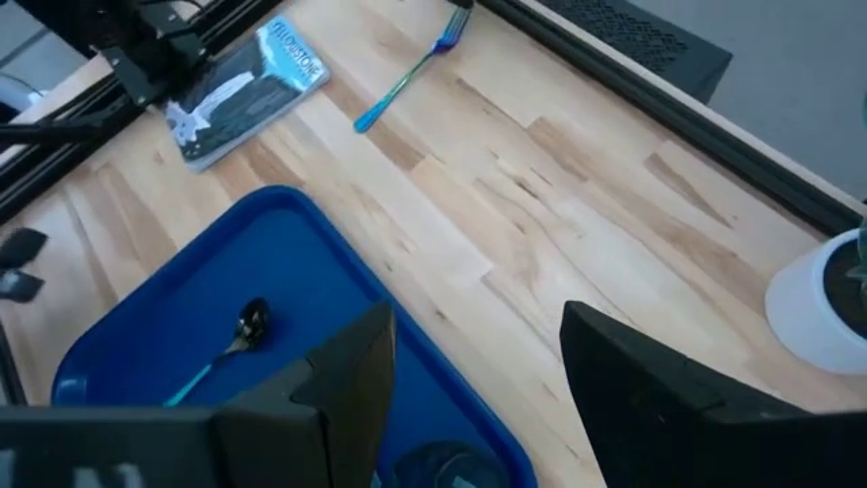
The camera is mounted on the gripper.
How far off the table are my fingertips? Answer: The tips are 0.313m up.
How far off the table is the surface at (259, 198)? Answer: Its height is 0.021m.
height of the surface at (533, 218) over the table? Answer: Its height is 0.000m.
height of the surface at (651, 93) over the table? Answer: It's 0.015m up.
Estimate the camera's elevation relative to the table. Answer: It's 0.421m up.
